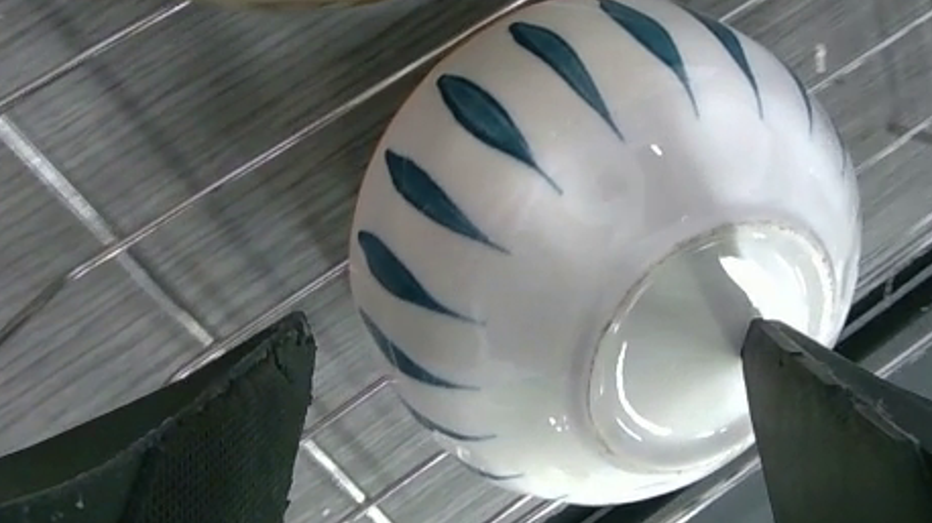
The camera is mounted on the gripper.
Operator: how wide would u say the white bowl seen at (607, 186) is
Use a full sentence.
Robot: The physical width of the white bowl seen at (607, 186) comes out to 3.0 in.
